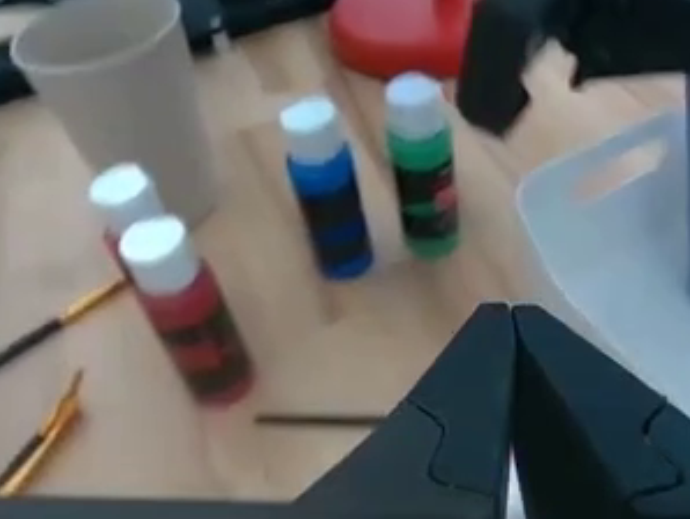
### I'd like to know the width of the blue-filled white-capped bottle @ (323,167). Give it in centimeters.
3.0 cm

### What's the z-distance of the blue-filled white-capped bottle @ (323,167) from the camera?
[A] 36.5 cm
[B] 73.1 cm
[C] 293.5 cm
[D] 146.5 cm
[A]

